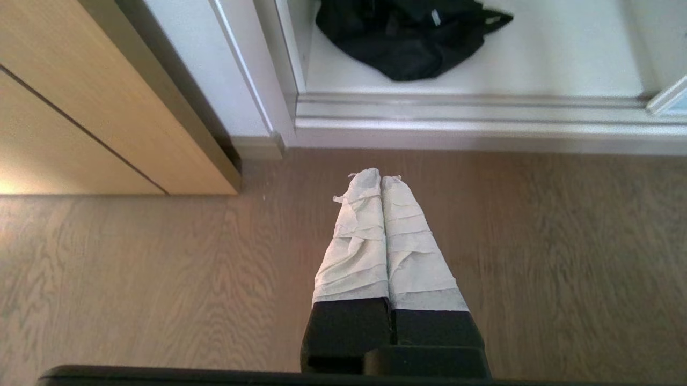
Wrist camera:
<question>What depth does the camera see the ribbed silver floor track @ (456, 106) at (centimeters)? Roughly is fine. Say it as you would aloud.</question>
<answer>Seventy-three centimetres</answer>
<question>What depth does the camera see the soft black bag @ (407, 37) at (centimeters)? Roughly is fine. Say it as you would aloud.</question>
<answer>Sixty-seven centimetres</answer>
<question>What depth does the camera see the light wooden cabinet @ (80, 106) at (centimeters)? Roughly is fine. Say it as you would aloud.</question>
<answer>Forty-five centimetres</answer>
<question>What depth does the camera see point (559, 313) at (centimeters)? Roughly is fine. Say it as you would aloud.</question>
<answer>Sixty-three centimetres</answer>
